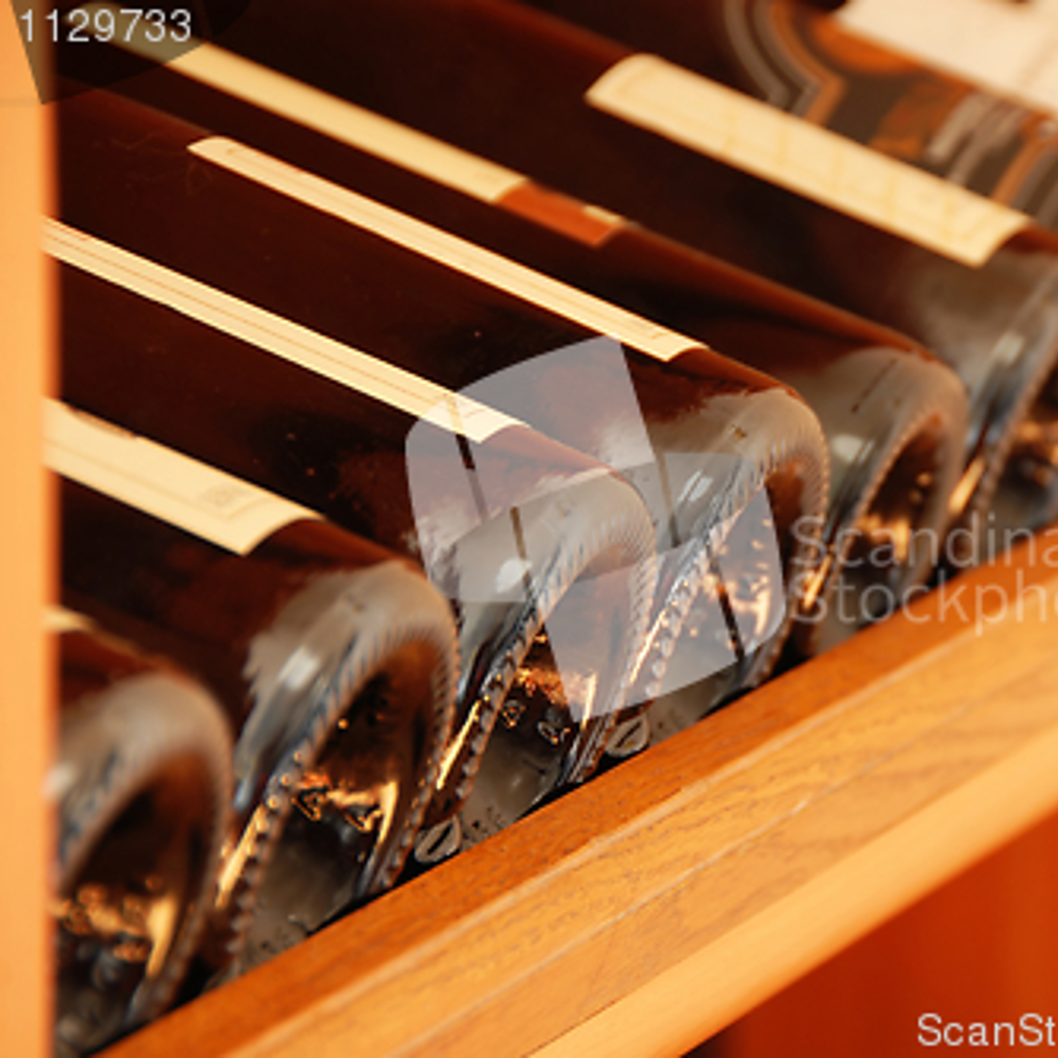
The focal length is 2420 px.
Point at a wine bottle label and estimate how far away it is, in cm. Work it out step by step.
Position in the image: (448, 251)
Edges: (194, 144), (701, 346)
Span in the image = √((701 - 194)² + (346 - 144)²) = 546 px
True span ≈ 9.3 cm
Distance from the camera = focal length · true span / span in the image = 2420 · 9.3 / 546 = 41.2 cm
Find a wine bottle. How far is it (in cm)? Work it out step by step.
Position in the image: (660, 286)
Edges: (210, 45), (945, 502)
Span in the image = √((945 - 210)² + (502 - 45)²) = 865 px
True span ≈ 15.7 cm
Distance from the camera = focal length · true span / span in the image = 2420 · 15.7 / 865 = 43.9 cm
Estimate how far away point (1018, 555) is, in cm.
48.1
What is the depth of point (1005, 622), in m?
0.46
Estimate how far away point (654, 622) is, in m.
0.40
